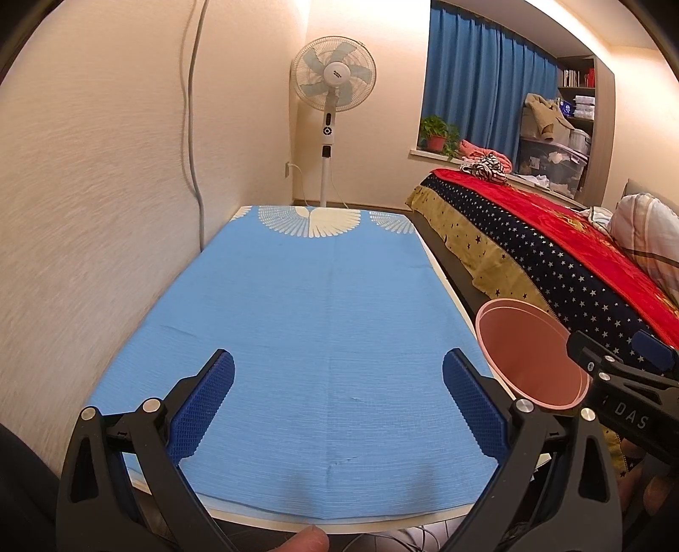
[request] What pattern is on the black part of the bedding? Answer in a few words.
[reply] Small light-coloured stars
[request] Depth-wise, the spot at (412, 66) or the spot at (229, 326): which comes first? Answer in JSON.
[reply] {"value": "spot at (229, 326)"}
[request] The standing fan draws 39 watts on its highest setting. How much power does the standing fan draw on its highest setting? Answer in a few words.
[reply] 39 watts
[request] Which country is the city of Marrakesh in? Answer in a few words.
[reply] Morocco
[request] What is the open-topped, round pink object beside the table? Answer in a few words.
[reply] A plastic bin or bucket
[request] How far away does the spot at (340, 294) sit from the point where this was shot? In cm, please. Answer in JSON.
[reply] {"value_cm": 39.5}
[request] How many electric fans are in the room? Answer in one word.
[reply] One
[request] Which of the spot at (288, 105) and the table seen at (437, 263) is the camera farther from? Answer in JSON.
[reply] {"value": "spot at (288, 105)"}
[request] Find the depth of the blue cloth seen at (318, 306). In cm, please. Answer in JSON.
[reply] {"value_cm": 36.8}
